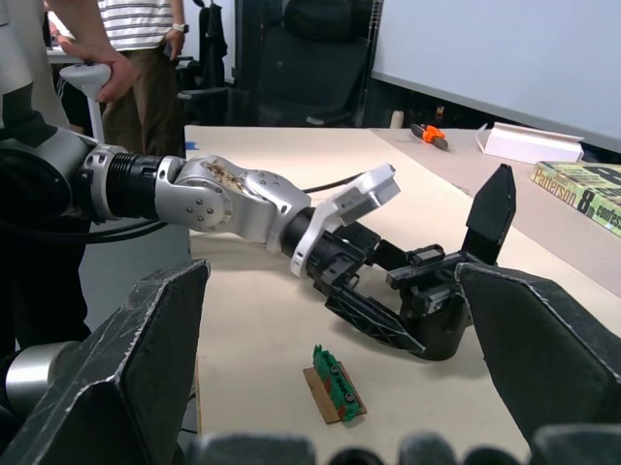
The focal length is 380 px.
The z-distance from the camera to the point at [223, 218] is 31.0 cm.
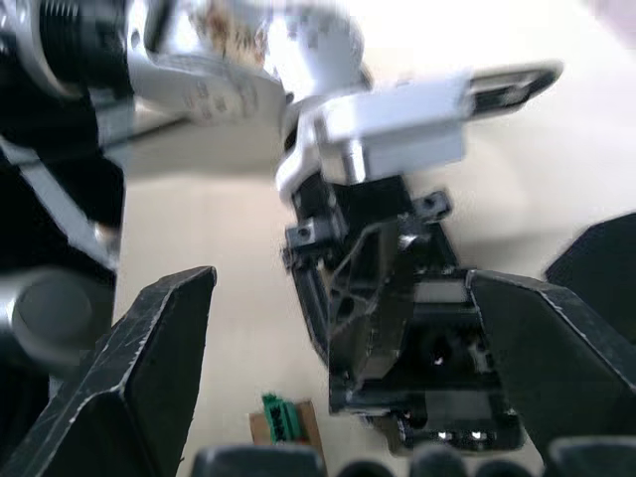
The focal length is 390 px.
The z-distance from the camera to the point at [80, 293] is 35.3 cm.
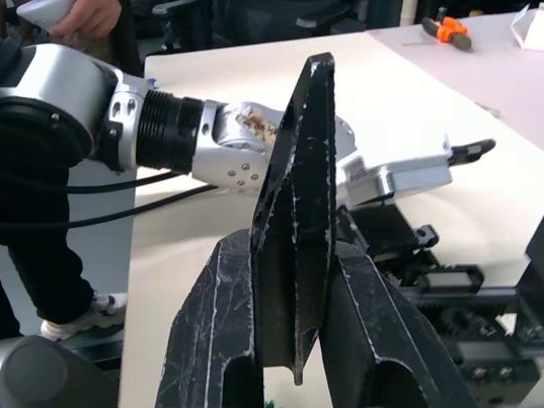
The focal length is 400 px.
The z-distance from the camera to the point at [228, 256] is 7.5 cm.
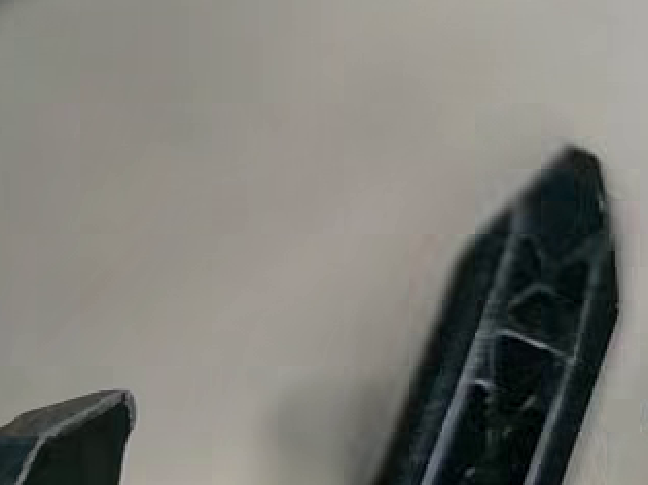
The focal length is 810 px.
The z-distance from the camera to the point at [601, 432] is 11.8 cm.
